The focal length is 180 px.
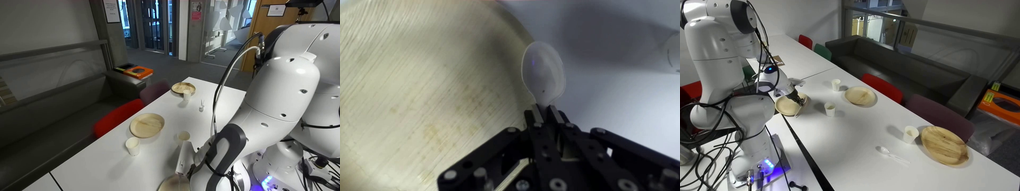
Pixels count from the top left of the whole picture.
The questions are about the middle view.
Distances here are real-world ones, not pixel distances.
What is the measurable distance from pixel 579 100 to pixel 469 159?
0.558ft

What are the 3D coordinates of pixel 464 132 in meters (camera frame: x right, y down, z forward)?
(-0.048, 0.042, 0.205)

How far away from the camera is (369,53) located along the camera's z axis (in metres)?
0.188

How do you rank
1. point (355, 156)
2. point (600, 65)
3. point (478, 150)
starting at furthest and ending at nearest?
point (600, 65), point (355, 156), point (478, 150)

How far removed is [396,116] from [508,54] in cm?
13.9

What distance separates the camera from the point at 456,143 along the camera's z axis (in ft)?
0.668

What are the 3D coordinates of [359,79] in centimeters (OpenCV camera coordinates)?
(-15.2, -1.6, 18.7)

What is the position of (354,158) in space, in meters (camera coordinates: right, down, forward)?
(-0.159, 0.066, 0.189)

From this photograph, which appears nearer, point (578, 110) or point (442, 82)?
point (442, 82)

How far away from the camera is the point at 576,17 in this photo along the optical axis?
22.0 centimetres

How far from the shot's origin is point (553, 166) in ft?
0.264

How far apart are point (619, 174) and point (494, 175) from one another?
5.9 cm

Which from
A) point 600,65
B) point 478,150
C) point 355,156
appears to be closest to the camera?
point 478,150

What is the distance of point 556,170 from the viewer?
77 mm

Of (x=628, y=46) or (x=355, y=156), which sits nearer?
(x=355, y=156)

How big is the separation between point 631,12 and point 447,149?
280 millimetres

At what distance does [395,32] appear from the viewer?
18.9cm

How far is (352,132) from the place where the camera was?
189 millimetres

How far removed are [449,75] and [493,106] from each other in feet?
0.193

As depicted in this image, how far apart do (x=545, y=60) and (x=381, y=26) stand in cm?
16.9

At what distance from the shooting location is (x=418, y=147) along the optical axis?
19.8 centimetres

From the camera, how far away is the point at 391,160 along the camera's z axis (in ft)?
0.639

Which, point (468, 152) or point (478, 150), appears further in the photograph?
point (468, 152)
